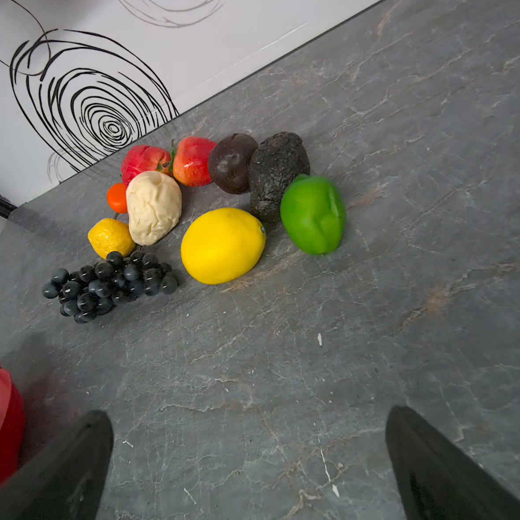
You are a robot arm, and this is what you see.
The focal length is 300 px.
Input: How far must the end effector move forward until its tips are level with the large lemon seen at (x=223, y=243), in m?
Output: About 0.172 meters.
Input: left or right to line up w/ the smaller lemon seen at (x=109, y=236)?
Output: I'd say left.
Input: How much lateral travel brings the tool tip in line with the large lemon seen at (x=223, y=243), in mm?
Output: Just about 24 millimeters to the left.
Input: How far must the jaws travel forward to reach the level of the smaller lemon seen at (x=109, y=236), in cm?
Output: I'd say 28.4 centimeters.
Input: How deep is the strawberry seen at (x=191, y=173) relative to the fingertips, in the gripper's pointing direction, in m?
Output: Looks like 0.306 meters.
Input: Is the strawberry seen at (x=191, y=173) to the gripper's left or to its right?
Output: From what I can see, left.
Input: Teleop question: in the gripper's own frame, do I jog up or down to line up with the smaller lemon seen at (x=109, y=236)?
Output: Shift down.
